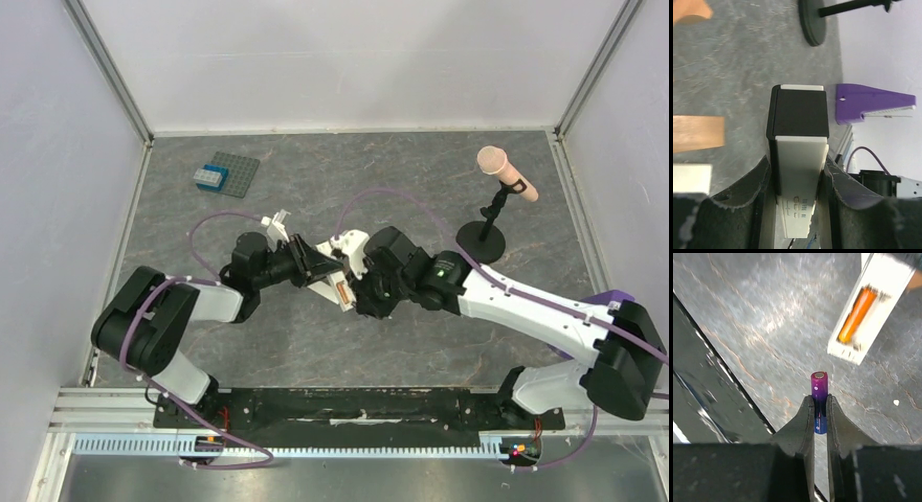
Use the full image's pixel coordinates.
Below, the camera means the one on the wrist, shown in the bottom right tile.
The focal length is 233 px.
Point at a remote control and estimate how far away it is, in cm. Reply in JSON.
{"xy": [876, 290], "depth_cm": 15.6}
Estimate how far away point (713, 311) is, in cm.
28.7
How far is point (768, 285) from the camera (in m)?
0.269
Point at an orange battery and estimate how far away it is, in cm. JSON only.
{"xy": [856, 314], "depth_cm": 16.6}
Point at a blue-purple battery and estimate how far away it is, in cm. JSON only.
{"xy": [819, 385], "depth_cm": 13.4}
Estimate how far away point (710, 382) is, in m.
0.306
